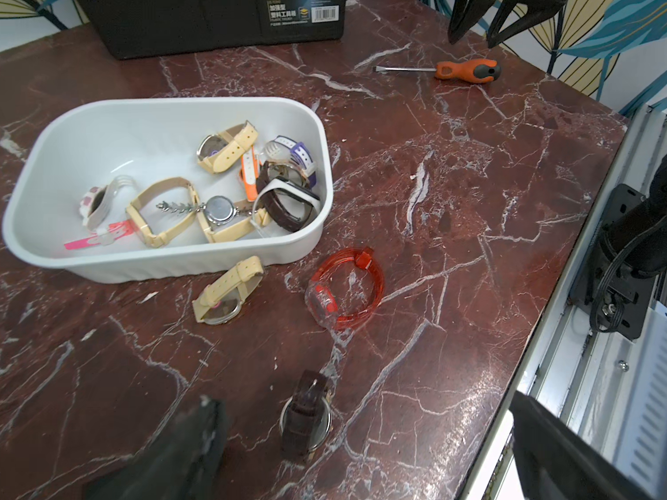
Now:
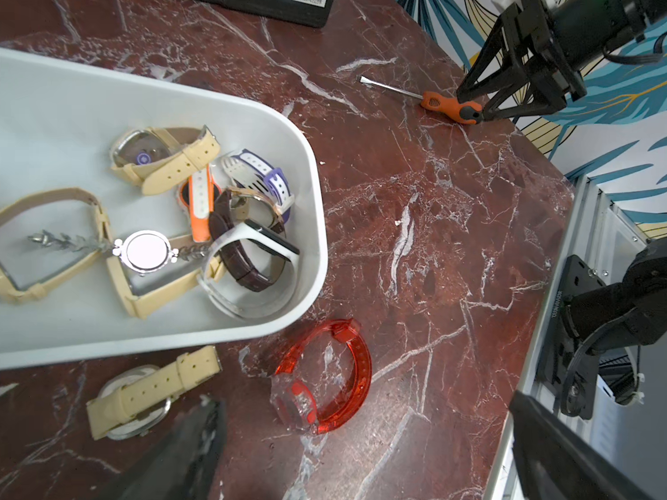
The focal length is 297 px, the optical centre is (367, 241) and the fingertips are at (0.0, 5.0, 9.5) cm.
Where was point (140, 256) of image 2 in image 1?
[216, 212]
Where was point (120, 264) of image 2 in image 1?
[204, 216]
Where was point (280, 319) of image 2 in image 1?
[297, 234]
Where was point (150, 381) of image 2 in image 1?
[222, 279]
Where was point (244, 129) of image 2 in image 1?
[276, 120]
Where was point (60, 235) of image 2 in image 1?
[171, 203]
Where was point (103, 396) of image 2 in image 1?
[200, 296]
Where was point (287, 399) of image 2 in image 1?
[313, 297]
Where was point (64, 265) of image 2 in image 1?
[176, 222]
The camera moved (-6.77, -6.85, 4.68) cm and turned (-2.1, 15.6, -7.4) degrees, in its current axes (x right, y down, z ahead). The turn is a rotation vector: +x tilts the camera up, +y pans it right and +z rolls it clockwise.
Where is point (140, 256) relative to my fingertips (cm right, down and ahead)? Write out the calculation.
Match in image 1: (216, 212)
Lens distortion: small
Without the rotation = (216, 212) rotated by (2.1, -15.6, 7.4) degrees = (101, 164)
Disparity in y = 164 - 256 = -92 px
Pixels from centre = 164 - 241 = -77 px
Depth = (focal length · move down - pixels from centre · move ahead) / disparity = (297 · (-6.85) - (-77) · 4.68) / (-92) = (-2034.45 - (-360.36)) / (-92) = -1674.09 / (-92) = 18.2 cm
Right of the camera = (x - centre x) · depth / focal length = (140 - 367) · 18.2 / 297 = -13.9 cm
Down from the camera = (y - centre y) · depth / focal length = (256 - 241) · 18.2 / 297 = 0.9 cm
From the fingertips = (right, down, depth) - fingertips = (-13.9, 0.9, 18.2) - (0.0, 5.0, 9.5) = (-13.9, -4.1, 8.7) cm
Between the fingers? no
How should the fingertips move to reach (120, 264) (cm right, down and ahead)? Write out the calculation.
Match in image 1: (204, 216)
Lens distortion: small
Without the rotation = (204, 216) rotated by (2.1, -15.6, 7.4) degrees = (82, 166)
Disparity in y = 166 - 264 = -98 px
Pixels from centre = 166 - 241 = -75 px
Depth = (focal length · move down - pixels from centre · move ahead) / disparity = (297 · (-6.85) - (-75) · 4.68) / (-98) = (-2034.45 - (-351)) / (-98) = -1683.45 / (-98) = 17.2 cm
Right of the camera = (x - centre x) · depth / focal length = (120 - 367) · 17.2 / 297 = -14.3 cm
Down from the camera = (y - centre y) · depth / focal length = (264 - 241) · 17.2 / 297 = 1.3 cm
From the fingertips = (right, down, depth) - fingertips = (-14.3, 1.3, 17.2) - (0.0, 5.0, 9.5) = (-14.3, -3.7, 7.7) cm
Between the fingers? no
